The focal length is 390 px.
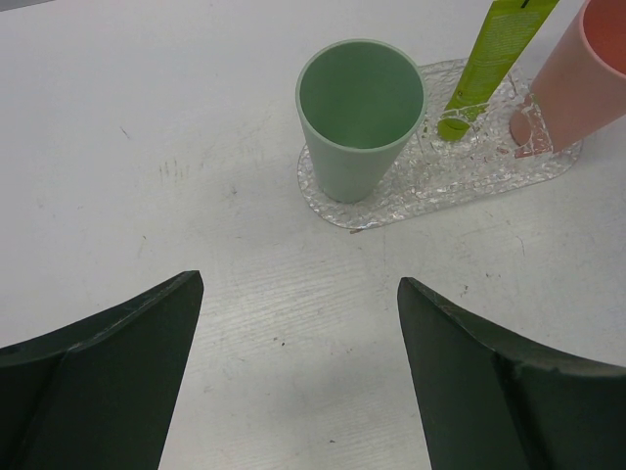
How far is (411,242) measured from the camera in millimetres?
363

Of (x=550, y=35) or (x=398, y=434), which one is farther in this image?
(x=550, y=35)

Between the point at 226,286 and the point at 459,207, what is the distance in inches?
9.21

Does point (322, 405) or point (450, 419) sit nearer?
point (450, 419)

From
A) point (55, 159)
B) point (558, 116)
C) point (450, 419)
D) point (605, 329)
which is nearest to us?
point (450, 419)

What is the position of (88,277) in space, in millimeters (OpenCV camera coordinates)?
(-209, 36, 358)

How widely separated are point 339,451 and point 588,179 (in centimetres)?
34.9

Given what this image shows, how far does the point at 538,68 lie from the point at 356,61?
25.4 cm

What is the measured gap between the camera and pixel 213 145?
0.39 m

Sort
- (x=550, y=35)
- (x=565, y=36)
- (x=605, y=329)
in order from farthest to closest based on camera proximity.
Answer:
1. (x=550, y=35)
2. (x=605, y=329)
3. (x=565, y=36)

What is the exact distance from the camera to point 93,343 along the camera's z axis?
0.08 meters

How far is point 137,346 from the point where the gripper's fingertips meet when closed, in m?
0.07

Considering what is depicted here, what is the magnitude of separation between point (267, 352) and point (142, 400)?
9.69 inches

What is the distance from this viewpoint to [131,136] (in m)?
0.39

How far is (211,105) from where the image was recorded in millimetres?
400

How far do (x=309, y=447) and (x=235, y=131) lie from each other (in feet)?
1.00

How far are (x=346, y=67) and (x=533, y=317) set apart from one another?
27.1cm

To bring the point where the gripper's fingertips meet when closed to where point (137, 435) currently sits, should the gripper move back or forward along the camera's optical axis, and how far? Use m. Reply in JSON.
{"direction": "back", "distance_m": 0.051}

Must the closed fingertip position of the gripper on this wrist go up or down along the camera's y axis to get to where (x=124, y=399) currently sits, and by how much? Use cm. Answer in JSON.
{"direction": "down", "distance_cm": 2.1}

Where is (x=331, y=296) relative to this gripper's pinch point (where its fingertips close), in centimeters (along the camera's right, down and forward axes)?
(2.3, 3.5, 20.2)

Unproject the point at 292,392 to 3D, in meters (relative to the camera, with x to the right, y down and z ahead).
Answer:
(-0.016, 0.132, 0.332)

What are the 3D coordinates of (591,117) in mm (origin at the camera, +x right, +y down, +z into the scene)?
(222, -97, 300)

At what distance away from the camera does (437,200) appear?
371 mm

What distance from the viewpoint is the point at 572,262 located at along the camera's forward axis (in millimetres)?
357

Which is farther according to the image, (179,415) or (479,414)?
(179,415)

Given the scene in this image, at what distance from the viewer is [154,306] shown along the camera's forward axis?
0.354ft

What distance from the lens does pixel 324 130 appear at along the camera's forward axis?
1.116ft
